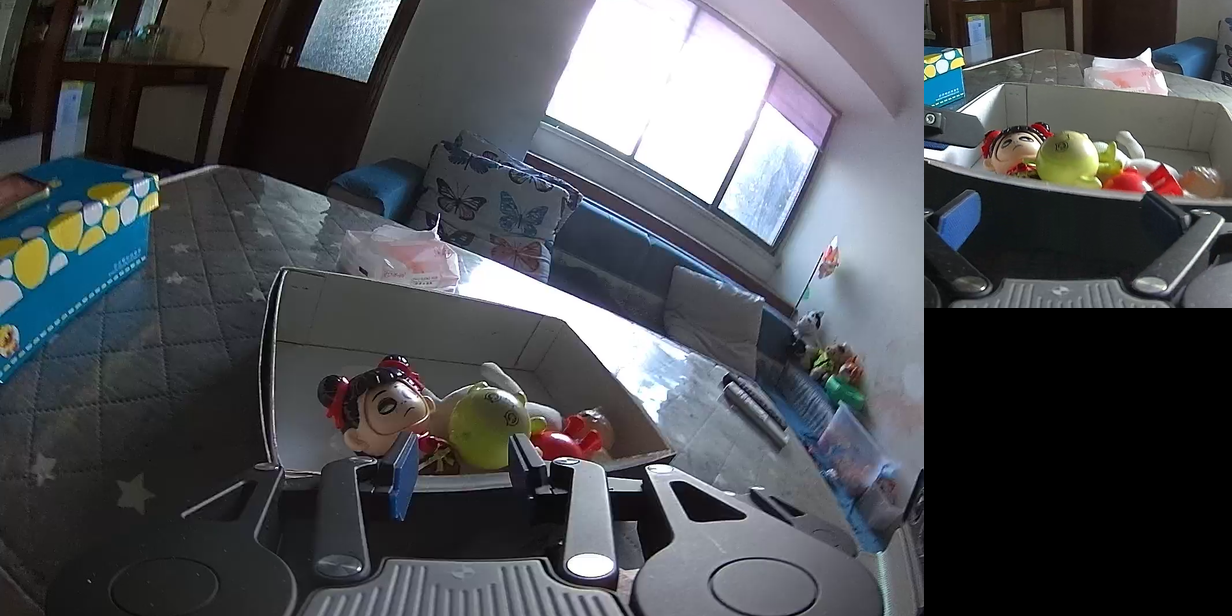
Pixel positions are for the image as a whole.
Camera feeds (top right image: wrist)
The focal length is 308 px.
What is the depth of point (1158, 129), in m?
0.35
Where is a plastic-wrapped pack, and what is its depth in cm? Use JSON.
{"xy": [1127, 75], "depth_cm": 45.2}
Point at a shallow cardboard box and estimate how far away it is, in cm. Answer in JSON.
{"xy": [1114, 116], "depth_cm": 36.3}
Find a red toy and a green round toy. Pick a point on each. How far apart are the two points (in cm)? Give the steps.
Red toy: at (1128, 182), depth ≈ 21.4 cm
Green round toy: at (1066, 159), depth ≈ 22.0 cm
Difference in the image plane ≈ 4.7 cm
Depth difference = 22.0 - 21.4 = 0.6 cm
Distance = sqrt(difference in the image plane^2 + depth difference^2) = sqrt(4.7^2 + 0.6^2) = 4.7 cm
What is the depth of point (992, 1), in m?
2.23
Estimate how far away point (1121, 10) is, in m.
2.47
